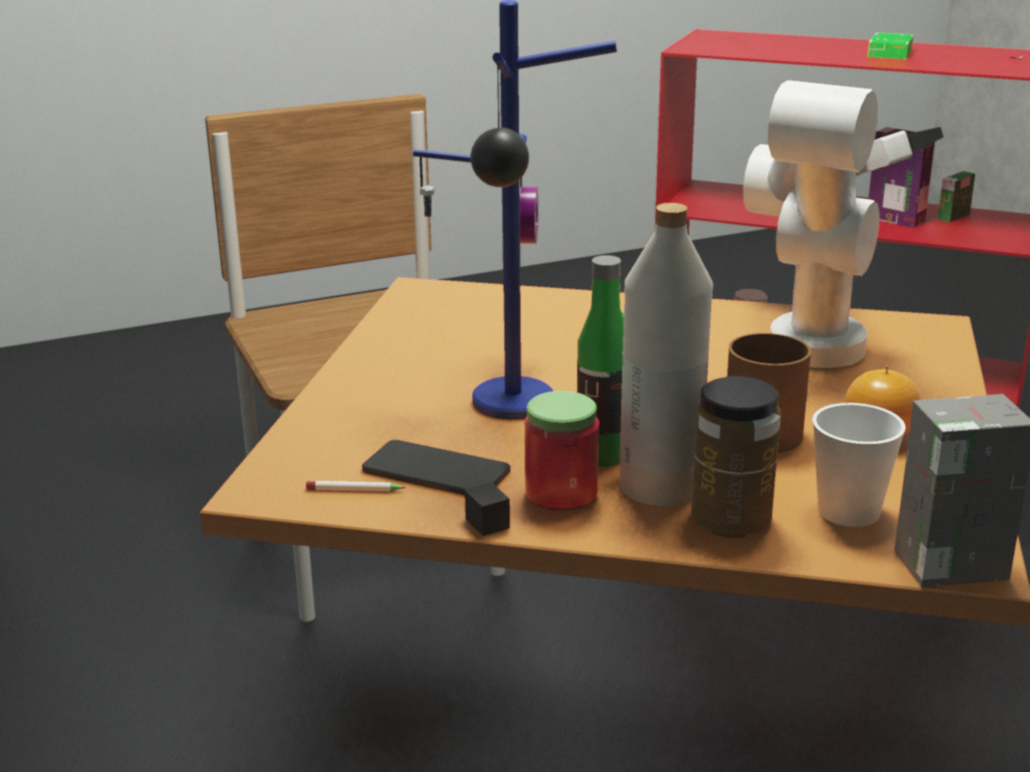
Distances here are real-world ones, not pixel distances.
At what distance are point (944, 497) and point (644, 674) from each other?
118.4 cm

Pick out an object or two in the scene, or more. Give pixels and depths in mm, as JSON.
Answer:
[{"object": "jar", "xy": [561, 450], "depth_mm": 1375}, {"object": "bolt", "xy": [427, 199], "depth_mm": 1541}]

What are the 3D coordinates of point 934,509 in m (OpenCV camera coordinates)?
(0.383, 0.113, 1.238)

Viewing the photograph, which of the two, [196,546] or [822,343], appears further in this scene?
[196,546]

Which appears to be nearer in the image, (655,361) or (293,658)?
(655,361)

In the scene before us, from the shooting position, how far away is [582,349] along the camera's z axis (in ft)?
4.762

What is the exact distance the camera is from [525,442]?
1403mm

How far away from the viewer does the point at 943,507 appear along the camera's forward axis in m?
1.239

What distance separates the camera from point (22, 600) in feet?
8.406

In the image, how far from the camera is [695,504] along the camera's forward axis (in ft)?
4.493

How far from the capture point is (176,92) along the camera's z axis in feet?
11.747

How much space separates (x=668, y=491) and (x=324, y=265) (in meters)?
1.395

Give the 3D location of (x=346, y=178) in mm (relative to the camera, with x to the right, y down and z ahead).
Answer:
(-324, -398, 2601)

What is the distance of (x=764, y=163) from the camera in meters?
1.848

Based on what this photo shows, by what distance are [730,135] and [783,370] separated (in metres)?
2.960

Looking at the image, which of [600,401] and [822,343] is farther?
[822,343]

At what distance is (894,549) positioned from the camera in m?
1.330

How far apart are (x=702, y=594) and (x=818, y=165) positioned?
116.2 cm
